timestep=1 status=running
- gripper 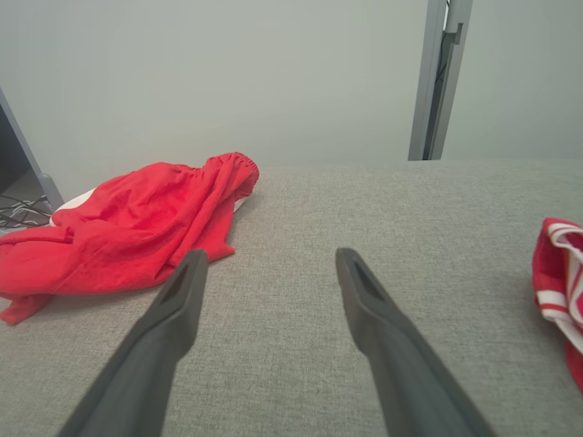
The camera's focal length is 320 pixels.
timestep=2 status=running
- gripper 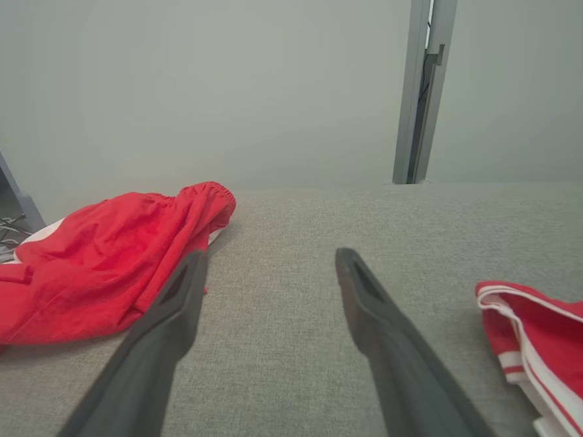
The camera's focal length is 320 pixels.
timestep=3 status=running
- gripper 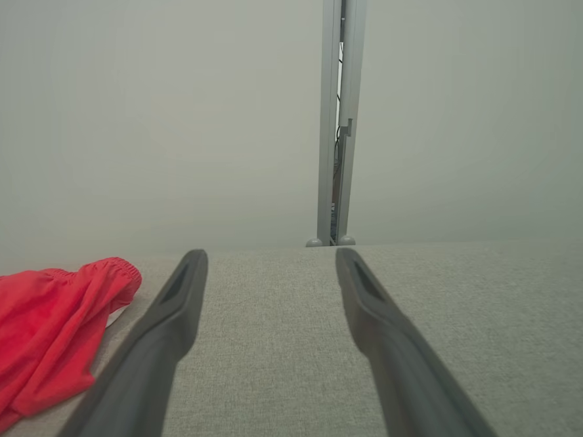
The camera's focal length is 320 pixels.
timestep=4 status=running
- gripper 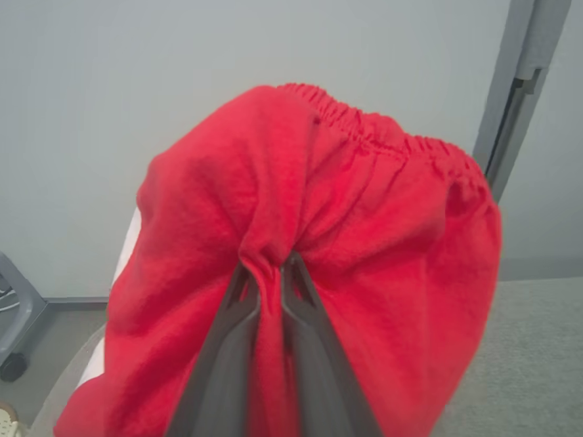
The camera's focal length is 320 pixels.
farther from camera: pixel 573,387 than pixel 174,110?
no
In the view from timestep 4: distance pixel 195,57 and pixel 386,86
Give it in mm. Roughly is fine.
I get 218 mm.
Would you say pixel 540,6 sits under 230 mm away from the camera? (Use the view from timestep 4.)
no
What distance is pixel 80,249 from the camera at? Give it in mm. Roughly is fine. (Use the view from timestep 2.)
About 274 mm.
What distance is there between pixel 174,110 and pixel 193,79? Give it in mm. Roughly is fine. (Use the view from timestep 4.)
49 mm
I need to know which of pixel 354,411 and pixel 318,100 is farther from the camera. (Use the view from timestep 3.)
pixel 318,100
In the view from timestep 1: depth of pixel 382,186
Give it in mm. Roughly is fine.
The depth is 360 mm.
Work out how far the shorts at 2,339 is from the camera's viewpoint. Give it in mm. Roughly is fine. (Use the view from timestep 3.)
I'd say 225 mm.
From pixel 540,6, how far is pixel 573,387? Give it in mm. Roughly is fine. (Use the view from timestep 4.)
approx 345 mm
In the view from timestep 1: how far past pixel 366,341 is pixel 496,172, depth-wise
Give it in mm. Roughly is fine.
I'd say 293 mm.
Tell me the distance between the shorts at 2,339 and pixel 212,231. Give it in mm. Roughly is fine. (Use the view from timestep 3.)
Roughly 495 mm in a straight line.
